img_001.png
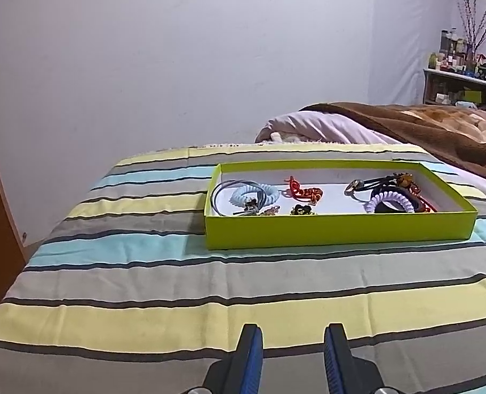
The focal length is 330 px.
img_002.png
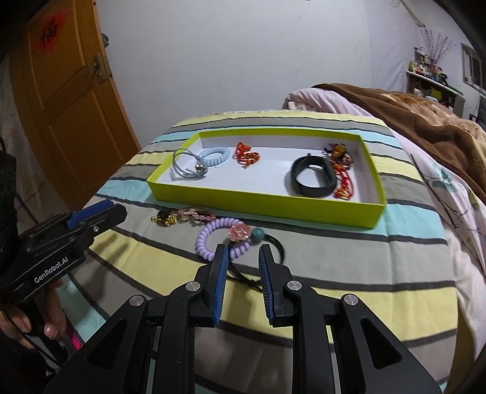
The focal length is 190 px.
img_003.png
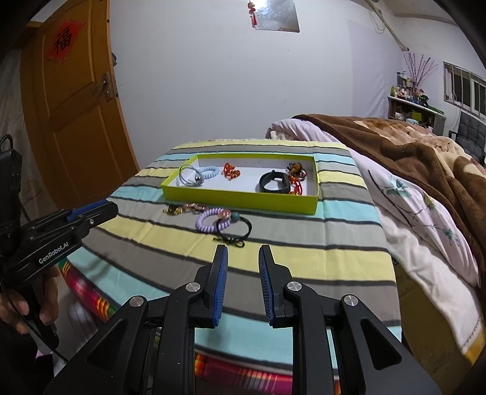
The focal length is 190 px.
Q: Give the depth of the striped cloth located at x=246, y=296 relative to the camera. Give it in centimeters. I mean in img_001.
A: 24.1
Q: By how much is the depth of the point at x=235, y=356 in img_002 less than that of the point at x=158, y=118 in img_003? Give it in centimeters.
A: 113.9
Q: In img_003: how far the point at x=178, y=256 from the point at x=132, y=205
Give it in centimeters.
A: 20.3
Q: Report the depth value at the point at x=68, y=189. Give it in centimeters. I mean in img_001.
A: 128.0
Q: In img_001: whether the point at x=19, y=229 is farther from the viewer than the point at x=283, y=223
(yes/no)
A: yes
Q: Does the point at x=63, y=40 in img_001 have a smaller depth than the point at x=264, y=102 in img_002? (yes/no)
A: yes
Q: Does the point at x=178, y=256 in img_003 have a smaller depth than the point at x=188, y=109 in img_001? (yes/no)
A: yes
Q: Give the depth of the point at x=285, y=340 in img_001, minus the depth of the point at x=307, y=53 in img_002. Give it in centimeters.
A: -80.4
